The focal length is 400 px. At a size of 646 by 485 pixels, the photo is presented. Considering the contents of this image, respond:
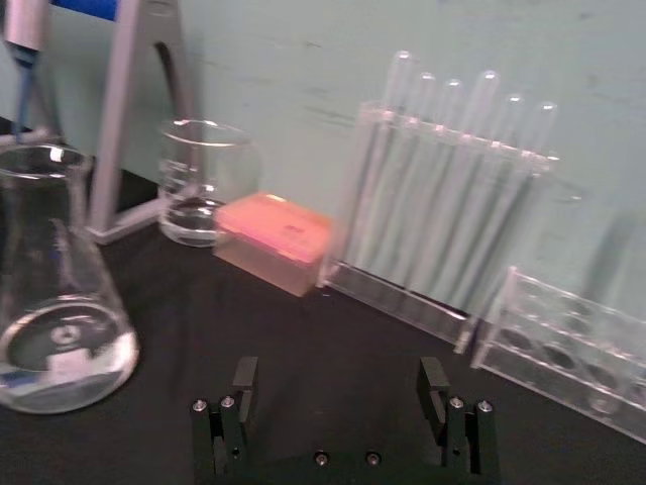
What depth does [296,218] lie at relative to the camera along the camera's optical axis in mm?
431

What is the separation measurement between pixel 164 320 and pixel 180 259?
95mm

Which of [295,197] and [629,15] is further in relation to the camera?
[295,197]

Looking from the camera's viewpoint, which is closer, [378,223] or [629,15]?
[629,15]

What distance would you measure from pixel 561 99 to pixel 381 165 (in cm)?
16.5

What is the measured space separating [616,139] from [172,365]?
0.39m

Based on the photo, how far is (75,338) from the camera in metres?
0.24

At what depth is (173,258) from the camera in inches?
16.23

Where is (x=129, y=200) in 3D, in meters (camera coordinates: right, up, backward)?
(-0.244, 0.054, -0.506)

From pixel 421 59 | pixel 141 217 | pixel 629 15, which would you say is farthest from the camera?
pixel 141 217

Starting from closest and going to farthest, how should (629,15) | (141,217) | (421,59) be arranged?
(629,15) → (421,59) → (141,217)

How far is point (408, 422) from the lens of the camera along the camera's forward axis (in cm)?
28.9

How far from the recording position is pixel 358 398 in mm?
300

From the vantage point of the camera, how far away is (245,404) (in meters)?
0.14

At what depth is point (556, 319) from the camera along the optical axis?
332 mm

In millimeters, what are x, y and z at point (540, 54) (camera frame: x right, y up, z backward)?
(179, 153, -320)

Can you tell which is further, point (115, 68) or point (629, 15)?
point (115, 68)

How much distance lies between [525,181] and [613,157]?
6.7cm

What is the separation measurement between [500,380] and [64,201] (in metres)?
0.35

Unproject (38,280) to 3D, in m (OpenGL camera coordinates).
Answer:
(-0.153, -0.021, -0.214)

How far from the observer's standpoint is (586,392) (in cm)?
32.6

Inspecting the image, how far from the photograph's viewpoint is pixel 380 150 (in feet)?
1.32

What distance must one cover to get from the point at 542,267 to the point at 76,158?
0.39 m
